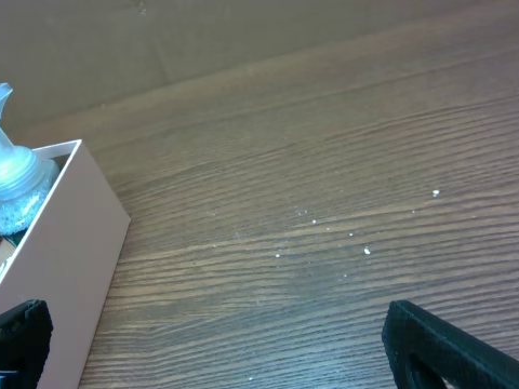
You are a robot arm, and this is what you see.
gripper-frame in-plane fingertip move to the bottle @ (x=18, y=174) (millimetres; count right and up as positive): -144, -23
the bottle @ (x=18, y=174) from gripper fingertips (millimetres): 222
